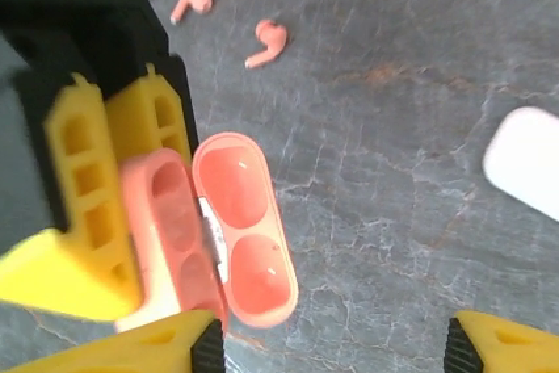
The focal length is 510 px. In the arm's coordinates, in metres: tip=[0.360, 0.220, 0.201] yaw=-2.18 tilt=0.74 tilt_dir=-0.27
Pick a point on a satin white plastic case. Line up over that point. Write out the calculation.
Satin white plastic case: at (554, 164)
Where the gripper would land: (438, 290)
Gap right in the image: about 0.060 m
Gap up in the image: about 0.059 m
Image right, in the arm's axes = (cos(yaw), sin(yaw)) = (cos(-2.18), sin(-2.18)) = (-0.572, -0.820)
Image up, in the arm's axes = (-sin(yaw), cos(yaw)) = (0.820, -0.572)
Move = gap right * image right + gap up * image up = 0.060 * (-0.572, -0.820) + 0.059 * (0.820, -0.572) = (0.014, -0.083) m
New position = tip + move = (0.360, 0.220) + (0.014, -0.083) = (0.374, 0.137) m
Length of the move = sqrt(0.014^2 + (-0.083)^2) = 0.084 m
Lined up already (within 0.02 m)? 0.084 >= 0.02, so no
